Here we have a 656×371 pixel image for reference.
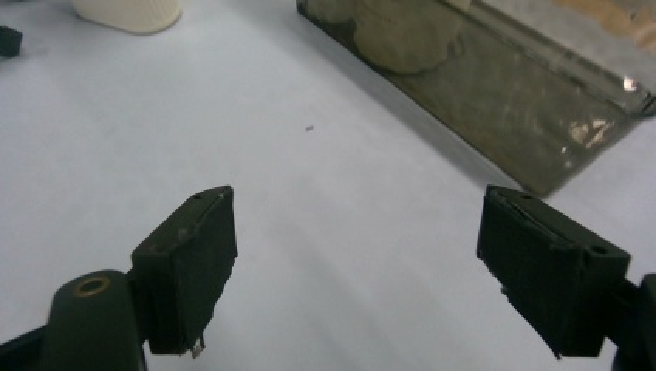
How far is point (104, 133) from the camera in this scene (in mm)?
230

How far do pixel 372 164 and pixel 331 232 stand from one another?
54 millimetres

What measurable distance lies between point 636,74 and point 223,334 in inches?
13.20

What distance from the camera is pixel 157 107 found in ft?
0.799

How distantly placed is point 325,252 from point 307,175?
5.2cm

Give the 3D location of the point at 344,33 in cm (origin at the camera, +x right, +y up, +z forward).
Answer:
(1.3, 12.0, 26.5)

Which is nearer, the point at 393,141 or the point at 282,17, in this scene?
the point at 393,141

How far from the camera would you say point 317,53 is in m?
0.275

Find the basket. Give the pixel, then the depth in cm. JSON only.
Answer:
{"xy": [497, 101], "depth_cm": 18.6}

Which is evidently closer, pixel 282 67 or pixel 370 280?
pixel 370 280

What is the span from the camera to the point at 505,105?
18.4 centimetres

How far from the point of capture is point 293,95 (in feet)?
0.820

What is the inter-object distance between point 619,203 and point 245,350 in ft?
0.767

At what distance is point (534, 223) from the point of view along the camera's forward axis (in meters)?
0.075

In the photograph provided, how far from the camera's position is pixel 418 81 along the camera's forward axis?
8.98 inches

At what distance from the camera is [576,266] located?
2.52 inches

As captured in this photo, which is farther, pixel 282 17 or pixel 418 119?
pixel 282 17

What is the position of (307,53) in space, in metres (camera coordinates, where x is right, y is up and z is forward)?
(-0.017, 0.108, 0.275)
